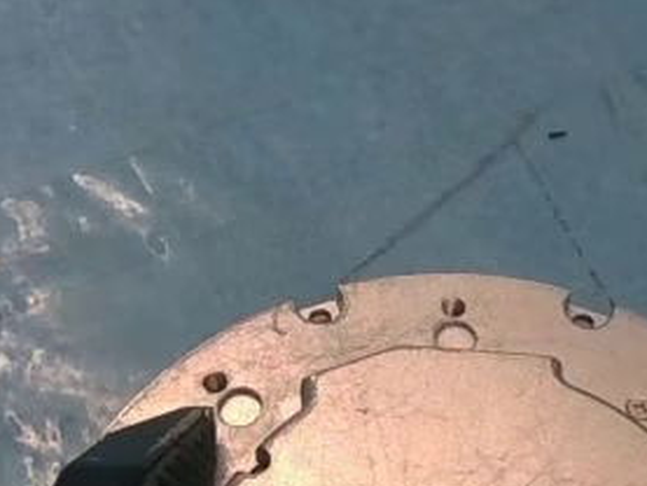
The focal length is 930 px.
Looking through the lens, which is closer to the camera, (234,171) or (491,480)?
(491,480)

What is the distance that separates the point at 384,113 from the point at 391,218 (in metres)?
0.029

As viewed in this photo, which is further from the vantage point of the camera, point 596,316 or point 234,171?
point 234,171

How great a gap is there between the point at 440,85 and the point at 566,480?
4.70 inches

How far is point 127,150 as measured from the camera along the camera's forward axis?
181 millimetres

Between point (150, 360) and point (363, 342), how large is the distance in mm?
48

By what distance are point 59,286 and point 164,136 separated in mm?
40

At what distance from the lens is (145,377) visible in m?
0.148

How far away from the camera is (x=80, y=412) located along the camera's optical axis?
0.143 m

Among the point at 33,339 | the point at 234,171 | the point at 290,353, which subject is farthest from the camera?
the point at 234,171

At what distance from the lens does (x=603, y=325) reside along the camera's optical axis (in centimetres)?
11.7

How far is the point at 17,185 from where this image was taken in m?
0.174

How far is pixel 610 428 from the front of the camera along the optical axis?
99 mm

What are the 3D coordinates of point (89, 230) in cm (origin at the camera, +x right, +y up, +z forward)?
(-4.2, 0.2, 16.8)

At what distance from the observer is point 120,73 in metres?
0.195

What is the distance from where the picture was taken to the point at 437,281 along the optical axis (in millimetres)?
122

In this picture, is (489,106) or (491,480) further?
(489,106)

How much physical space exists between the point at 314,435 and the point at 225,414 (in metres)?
0.015

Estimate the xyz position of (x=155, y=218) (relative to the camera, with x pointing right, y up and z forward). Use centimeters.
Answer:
(-3.0, 0.4, 17.1)

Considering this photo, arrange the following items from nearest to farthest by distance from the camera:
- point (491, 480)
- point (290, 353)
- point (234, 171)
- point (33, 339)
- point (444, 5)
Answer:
point (491, 480) → point (290, 353) → point (33, 339) → point (234, 171) → point (444, 5)

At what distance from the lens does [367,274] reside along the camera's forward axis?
165 mm

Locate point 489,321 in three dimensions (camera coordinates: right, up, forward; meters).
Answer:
(0.022, -0.010, 0.118)

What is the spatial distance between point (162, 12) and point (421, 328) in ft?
0.393
